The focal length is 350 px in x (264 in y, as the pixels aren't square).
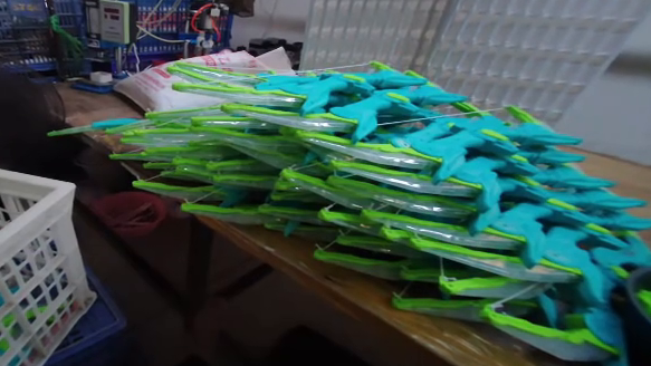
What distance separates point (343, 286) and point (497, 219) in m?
0.24

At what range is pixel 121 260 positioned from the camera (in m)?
1.24

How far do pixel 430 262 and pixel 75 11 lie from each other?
1595mm

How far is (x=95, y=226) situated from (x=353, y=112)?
131.0 cm

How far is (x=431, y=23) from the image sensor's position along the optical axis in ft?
3.28

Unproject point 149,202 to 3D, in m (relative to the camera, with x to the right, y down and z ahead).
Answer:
(-0.774, 0.129, 1.447)

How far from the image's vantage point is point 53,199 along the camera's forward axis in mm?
433

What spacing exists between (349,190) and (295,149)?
117 mm

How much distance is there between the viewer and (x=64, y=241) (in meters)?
0.51

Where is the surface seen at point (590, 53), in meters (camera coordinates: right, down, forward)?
(0.542, -0.379, 0.955)

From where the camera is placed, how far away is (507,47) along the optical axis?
0.98m

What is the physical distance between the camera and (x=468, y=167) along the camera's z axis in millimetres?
588

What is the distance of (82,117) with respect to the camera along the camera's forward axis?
3.027ft

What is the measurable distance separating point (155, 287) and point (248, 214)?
86.8 centimetres

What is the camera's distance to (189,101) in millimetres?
971

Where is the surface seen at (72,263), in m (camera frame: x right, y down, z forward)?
(-0.458, 0.204, 0.563)

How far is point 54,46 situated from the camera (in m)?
1.13
